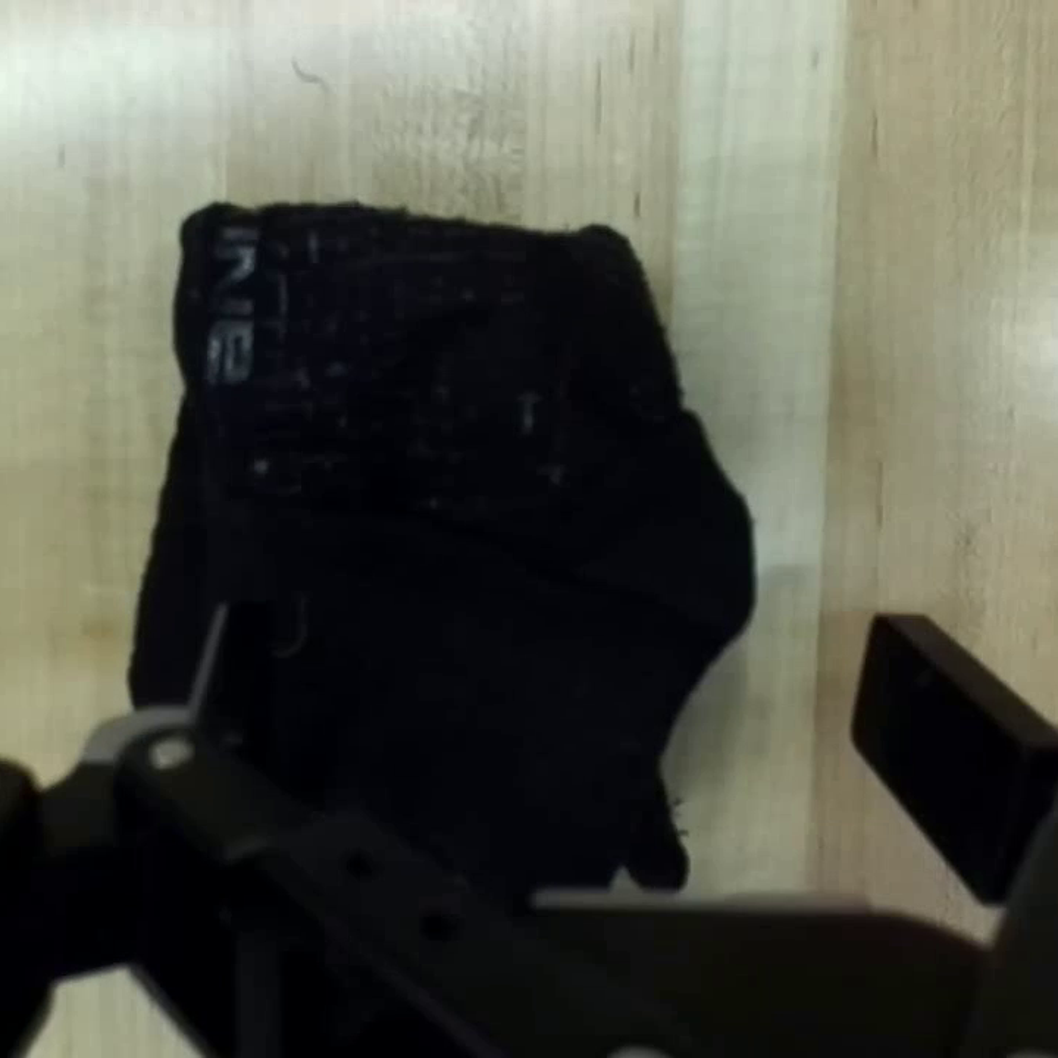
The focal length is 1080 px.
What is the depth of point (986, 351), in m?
0.181
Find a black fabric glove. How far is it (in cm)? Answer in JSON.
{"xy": [447, 482], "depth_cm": 15.7}
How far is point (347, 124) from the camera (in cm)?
19.1
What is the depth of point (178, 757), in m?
0.112
